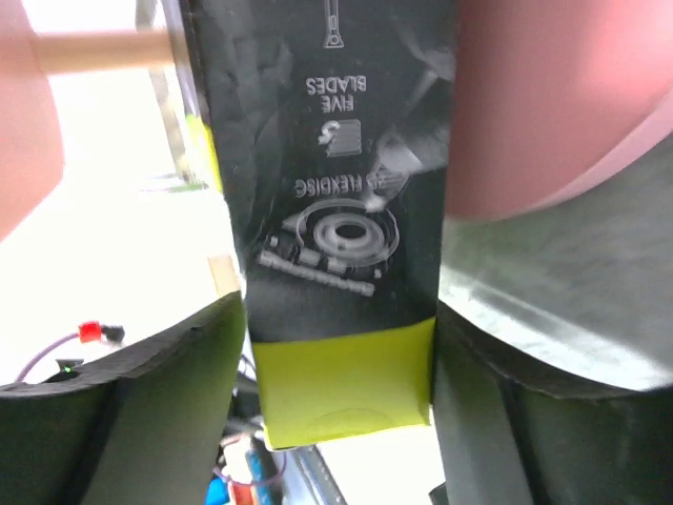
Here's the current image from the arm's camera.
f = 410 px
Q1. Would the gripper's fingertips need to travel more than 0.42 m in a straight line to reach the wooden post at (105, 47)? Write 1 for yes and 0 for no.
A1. 0

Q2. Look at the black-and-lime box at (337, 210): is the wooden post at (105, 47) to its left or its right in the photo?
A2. left

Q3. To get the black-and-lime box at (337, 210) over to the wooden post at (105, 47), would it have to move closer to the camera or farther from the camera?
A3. farther

